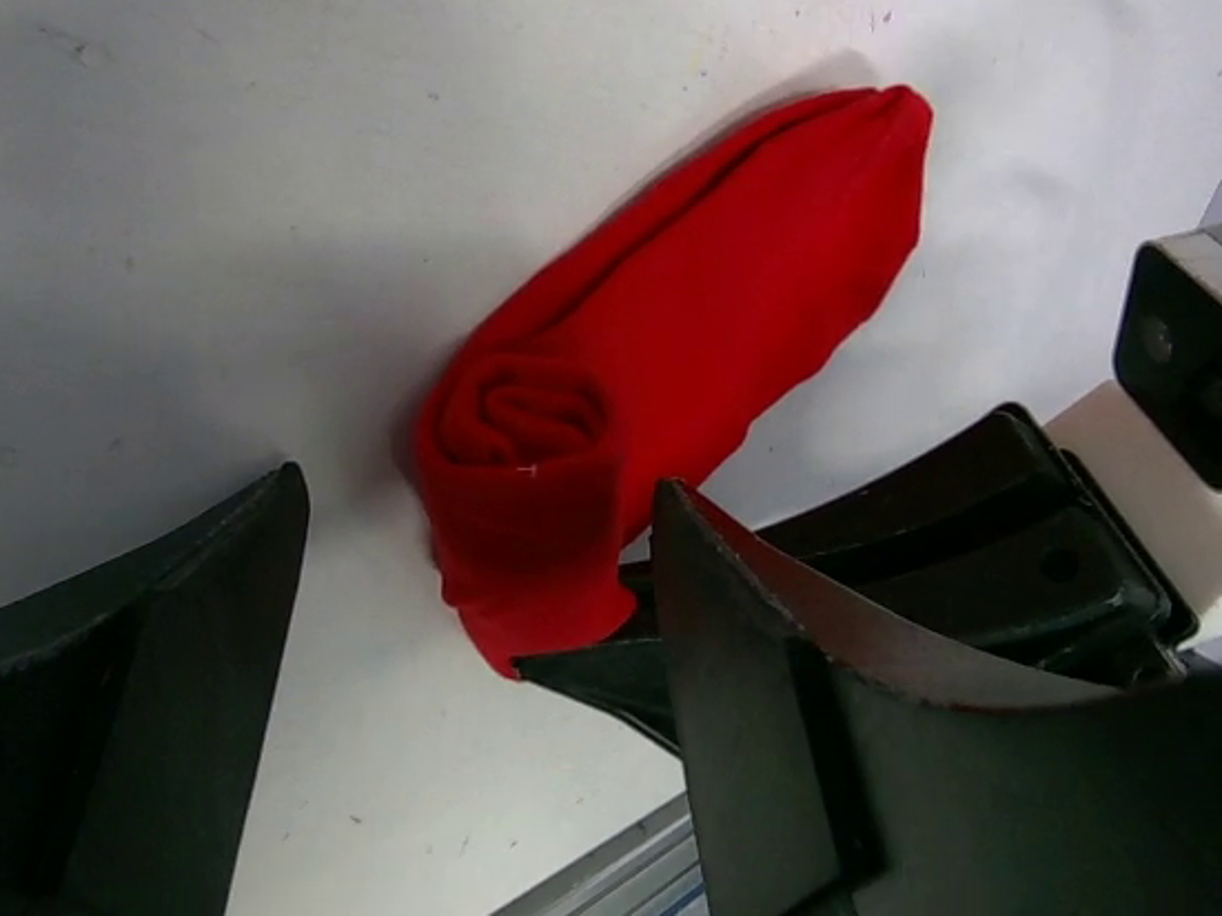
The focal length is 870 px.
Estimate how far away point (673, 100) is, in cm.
17.7
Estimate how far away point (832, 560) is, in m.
0.20
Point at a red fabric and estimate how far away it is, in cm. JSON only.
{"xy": [730, 227], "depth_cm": 19.4}
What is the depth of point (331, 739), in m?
0.19
